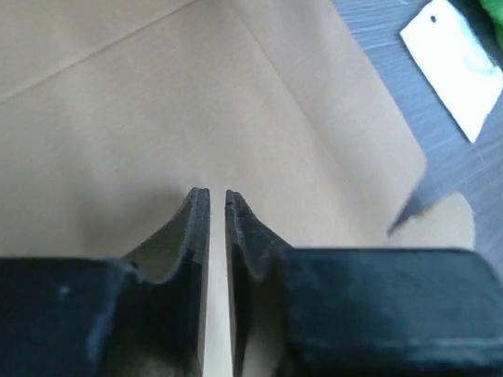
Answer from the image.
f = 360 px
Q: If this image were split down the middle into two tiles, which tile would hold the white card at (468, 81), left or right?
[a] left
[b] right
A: b
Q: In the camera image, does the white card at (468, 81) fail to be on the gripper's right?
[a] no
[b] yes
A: a
